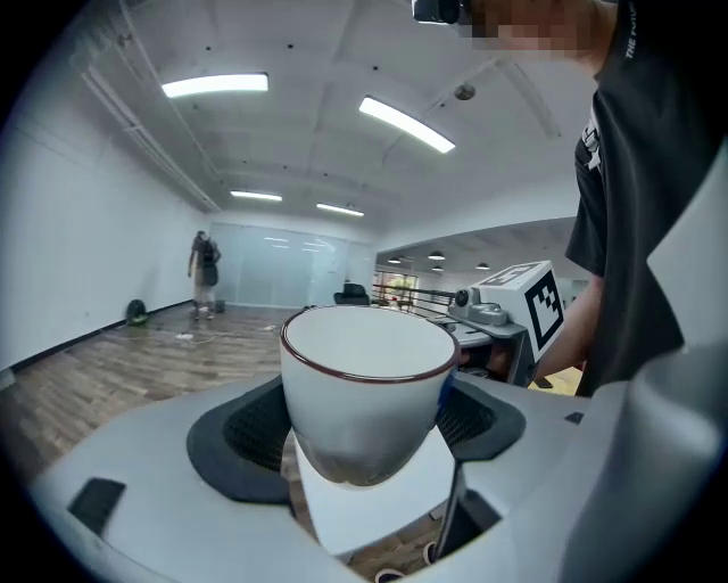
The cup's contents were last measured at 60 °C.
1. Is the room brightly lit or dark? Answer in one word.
Bright
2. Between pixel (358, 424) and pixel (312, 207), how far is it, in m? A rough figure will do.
5.7
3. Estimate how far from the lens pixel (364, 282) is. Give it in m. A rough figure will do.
5.6
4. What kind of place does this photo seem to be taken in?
It seems to be a large, mostly empty indoor room with white walls.
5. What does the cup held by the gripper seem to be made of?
The cup seems to be made of glazed ceramic.
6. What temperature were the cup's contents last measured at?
The cup's contents were last measured at 60 °C.
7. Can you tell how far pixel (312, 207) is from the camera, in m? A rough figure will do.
4.9
